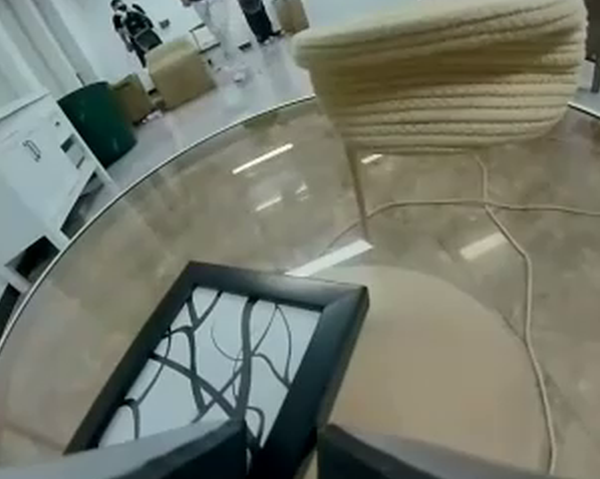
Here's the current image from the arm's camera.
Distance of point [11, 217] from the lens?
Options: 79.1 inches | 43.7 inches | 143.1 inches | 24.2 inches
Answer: 43.7 inches
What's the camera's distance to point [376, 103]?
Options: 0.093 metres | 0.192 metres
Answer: 0.192 metres
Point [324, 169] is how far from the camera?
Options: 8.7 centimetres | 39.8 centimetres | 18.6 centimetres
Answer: 39.8 centimetres
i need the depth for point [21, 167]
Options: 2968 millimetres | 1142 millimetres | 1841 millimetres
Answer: 1142 millimetres
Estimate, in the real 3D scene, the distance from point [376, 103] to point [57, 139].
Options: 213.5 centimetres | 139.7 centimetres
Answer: 213.5 centimetres
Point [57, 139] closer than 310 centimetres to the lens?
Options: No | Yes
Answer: Yes
